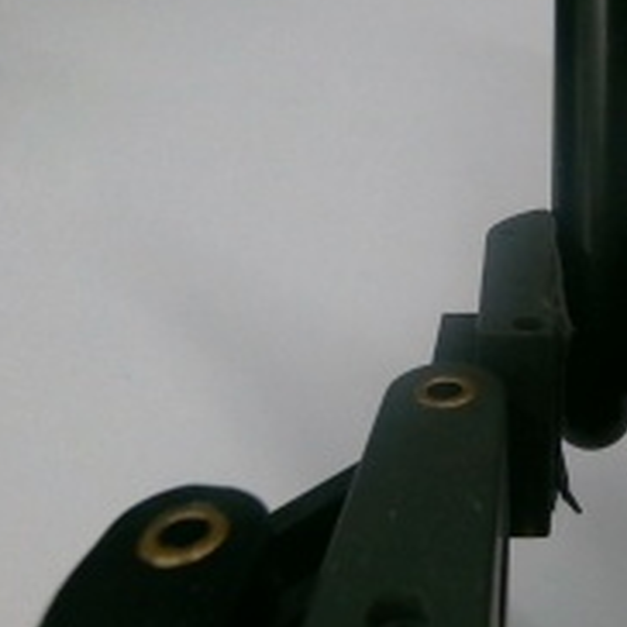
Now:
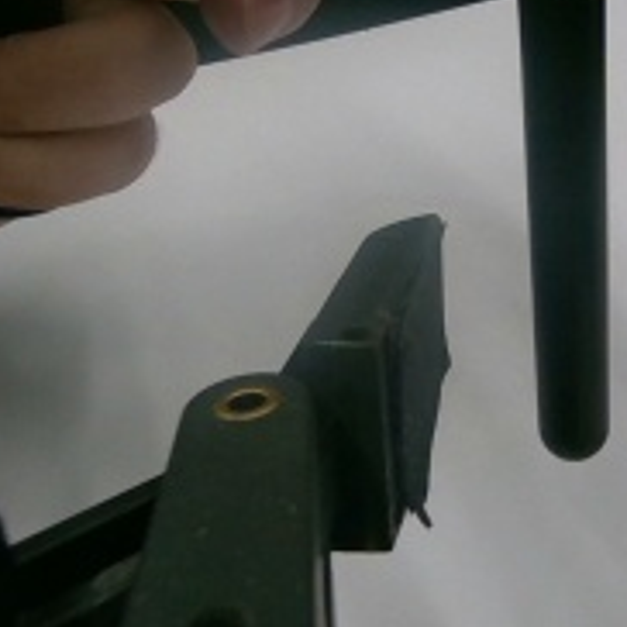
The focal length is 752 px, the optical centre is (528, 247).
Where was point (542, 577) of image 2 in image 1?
out of view
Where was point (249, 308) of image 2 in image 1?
out of view
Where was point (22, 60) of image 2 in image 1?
out of view
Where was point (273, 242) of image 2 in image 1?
out of view
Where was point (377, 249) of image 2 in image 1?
on the gripper
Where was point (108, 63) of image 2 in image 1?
out of view
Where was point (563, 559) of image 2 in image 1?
out of view
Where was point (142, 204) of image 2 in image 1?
out of view
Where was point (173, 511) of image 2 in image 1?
on the gripper
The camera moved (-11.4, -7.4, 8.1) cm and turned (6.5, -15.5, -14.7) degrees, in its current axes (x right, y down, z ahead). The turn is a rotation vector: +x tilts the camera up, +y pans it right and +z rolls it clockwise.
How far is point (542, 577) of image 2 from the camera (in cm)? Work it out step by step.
Match in image 1: out of view, so can't triangulate
Depth ≈ 16.8 cm
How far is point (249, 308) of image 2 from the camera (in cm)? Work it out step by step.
Match in image 1: out of view, so can't triangulate
Depth ≈ 24.7 cm
